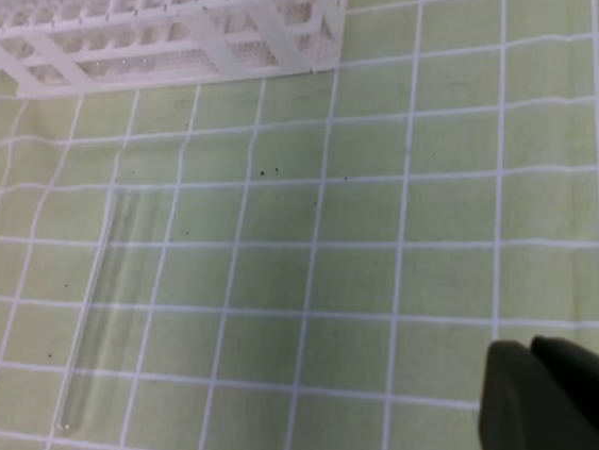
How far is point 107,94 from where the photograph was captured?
45.3 cm

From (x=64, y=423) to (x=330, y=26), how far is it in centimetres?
27.4

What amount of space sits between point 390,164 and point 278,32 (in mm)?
98

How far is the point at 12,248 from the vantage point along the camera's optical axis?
1.392 feet

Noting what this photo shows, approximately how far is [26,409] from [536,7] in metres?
0.368

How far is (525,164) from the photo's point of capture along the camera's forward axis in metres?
0.334

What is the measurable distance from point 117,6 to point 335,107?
141mm

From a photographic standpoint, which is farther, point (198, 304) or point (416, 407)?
point (198, 304)

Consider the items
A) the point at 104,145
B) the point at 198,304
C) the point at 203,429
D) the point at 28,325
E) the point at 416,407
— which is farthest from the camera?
the point at 104,145

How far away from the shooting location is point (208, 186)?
394 mm

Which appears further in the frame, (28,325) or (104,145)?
(104,145)

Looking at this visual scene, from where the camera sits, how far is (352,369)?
32.0 centimetres

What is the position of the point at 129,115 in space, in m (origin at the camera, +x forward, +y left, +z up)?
(0.439, 0.115, 0.074)

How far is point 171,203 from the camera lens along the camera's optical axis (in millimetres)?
398

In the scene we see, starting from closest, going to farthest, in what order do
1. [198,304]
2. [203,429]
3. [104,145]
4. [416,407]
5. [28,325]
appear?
[416,407] → [203,429] → [198,304] → [28,325] → [104,145]

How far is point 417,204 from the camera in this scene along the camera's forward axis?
344mm

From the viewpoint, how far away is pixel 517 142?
34.1 cm

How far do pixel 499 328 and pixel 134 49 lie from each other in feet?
0.892

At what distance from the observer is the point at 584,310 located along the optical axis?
29.7 cm

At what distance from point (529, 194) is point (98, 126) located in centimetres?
28.2

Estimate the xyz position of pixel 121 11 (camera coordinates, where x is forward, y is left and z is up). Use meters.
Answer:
(0.382, 0.103, 0.124)

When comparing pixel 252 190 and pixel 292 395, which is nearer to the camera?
pixel 292 395

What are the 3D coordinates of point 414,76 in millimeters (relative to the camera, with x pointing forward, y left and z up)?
(378, -66, 85)
